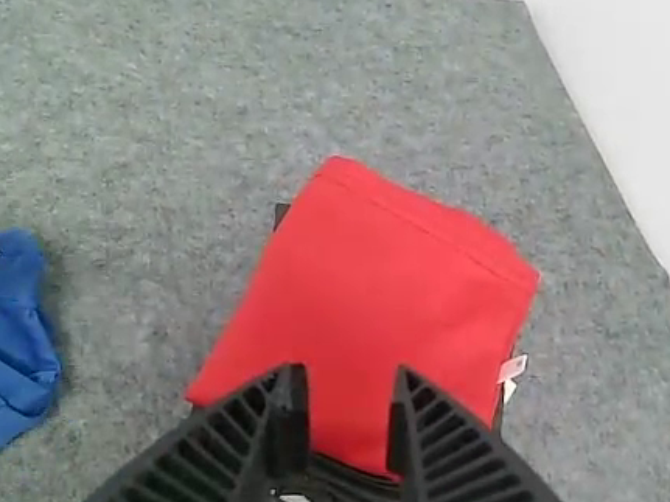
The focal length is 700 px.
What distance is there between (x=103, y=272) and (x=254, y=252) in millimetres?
86

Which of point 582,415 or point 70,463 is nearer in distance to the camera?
point 70,463

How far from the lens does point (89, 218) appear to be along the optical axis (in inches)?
15.59

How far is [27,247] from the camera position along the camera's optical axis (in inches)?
14.19

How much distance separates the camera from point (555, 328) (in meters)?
0.464

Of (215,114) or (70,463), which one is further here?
(215,114)

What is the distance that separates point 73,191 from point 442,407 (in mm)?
336

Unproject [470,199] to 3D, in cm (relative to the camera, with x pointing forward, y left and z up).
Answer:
(50.0, -9.6, 3.6)

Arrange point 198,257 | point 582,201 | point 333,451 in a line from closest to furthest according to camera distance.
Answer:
point 333,451
point 198,257
point 582,201

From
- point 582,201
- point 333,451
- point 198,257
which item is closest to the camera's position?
point 333,451

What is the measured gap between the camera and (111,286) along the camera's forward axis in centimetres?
37.8

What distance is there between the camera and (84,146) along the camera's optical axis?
1.378 feet

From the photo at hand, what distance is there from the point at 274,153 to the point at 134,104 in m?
0.092

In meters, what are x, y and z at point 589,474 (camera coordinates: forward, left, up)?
(0.414, -0.150, -0.132)

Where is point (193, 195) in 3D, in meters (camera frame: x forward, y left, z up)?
(0.426, 0.085, 0.034)

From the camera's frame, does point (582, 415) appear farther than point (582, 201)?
No

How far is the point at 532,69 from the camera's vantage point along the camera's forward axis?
0.605 metres

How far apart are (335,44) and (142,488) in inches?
19.05

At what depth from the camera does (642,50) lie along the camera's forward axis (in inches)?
21.42

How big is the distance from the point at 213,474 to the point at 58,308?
289 millimetres

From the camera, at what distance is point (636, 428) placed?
0.443 metres

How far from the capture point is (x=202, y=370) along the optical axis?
0.332m

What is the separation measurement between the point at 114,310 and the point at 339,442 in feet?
0.460
